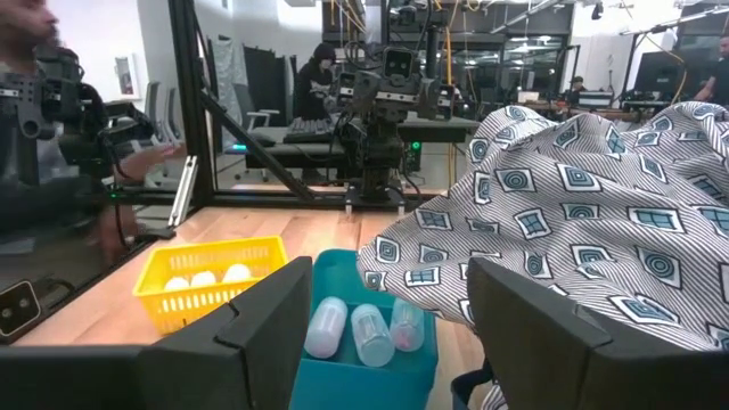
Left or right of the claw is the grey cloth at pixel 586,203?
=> Right
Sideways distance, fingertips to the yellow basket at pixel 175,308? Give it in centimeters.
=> 19.8 cm left
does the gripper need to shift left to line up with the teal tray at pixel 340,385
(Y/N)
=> Y
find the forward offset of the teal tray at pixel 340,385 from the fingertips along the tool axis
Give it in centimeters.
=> Approximately 10.8 cm
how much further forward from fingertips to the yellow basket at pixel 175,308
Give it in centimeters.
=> Approximately 21.6 cm
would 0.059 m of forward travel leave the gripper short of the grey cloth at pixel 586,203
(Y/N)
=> Y
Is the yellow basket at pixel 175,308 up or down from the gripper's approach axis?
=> Down
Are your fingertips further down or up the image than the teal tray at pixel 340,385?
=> Up
